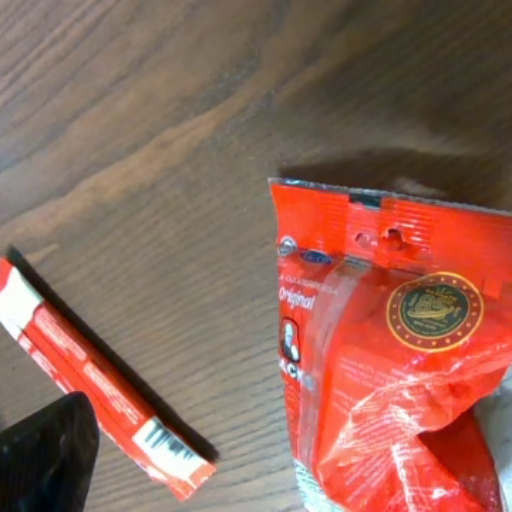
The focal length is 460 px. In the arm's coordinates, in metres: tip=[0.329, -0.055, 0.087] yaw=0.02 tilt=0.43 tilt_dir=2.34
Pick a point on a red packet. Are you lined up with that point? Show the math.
Red packet: pixel (428, 283)
Going straight down, the gripper lands at: (358, 357)
Error right in the image ≈ 0.018 m
Error up in the image ≈ 0.022 m
Image right, in the arm's axes = (cos(yaw), sin(yaw)) = (cos(0.02), sin(0.02)) = (1.000, 0.020)
Image up, in the arm's axes = (-sin(yaw), cos(yaw)) = (-0.020, 1.000)
Move = error right · image right + error up · image up = 0.018 · (1.000, 0.020) + 0.022 · (-0.020, 1.000) = (0.018, 0.022) m
New position = tip + move = (0.329, -0.055) + (0.018, 0.022) = (0.347, -0.033) m
Distance to move = √(0.018² + 0.022²) = 0.028 m
Lined up (within 0.02 m)? 0.028 ≥ 0.02, so no
